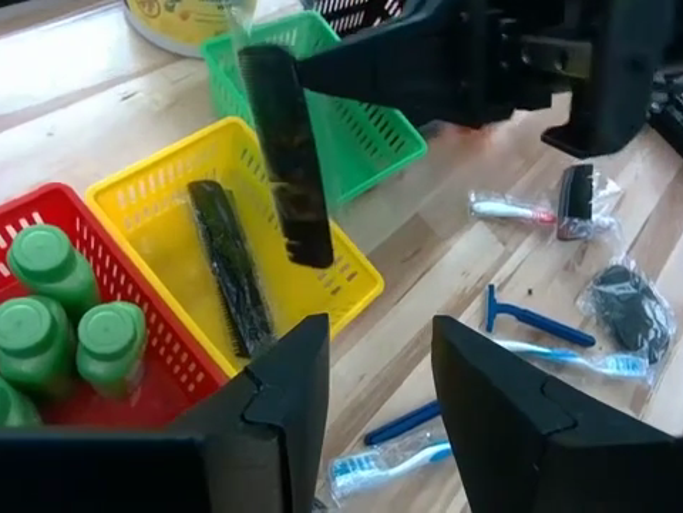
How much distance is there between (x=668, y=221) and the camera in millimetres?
543

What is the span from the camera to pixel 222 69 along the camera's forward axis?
35.2 centimetres

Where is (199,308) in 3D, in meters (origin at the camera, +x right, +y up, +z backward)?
(-0.094, -0.035, -0.306)

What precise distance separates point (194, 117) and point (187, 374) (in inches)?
8.12

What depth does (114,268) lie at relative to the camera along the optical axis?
0.257m

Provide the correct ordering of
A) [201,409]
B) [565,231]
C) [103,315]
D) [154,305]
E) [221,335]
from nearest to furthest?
1. [201,409]
2. [103,315]
3. [154,305]
4. [221,335]
5. [565,231]

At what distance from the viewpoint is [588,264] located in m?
0.463

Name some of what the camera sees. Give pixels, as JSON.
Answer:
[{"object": "clear sleeve", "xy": [288, 150]}]

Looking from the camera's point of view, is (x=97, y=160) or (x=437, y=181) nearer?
(x=97, y=160)

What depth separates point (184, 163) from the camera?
0.302 m

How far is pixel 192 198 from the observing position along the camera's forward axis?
1.042 feet

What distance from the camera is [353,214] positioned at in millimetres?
384

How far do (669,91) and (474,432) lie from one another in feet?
2.377

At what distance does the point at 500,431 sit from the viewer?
7.0 cm

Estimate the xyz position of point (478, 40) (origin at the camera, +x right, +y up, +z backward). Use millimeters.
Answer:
(50, 79, -170)

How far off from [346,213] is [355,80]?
0.202 m

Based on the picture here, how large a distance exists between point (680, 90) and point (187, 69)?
63.7 cm

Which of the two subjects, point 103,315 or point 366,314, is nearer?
point 103,315
